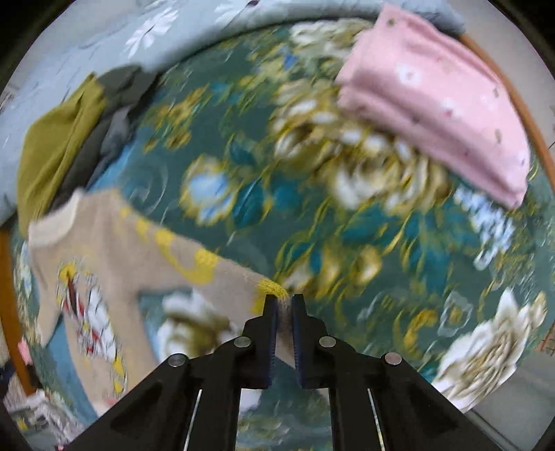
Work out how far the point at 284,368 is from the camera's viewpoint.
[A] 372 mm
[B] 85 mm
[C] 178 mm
[C] 178 mm
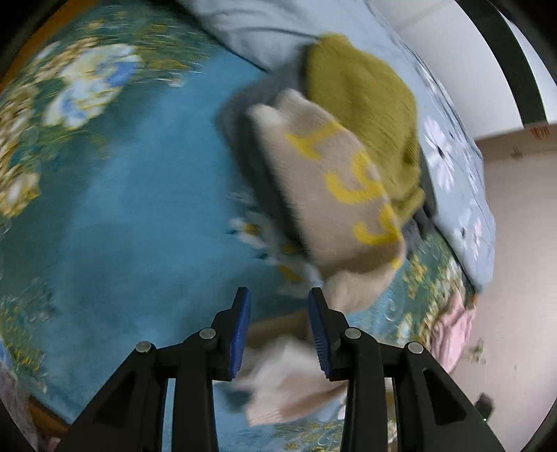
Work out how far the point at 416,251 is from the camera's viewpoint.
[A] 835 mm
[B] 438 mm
[B] 438 mm
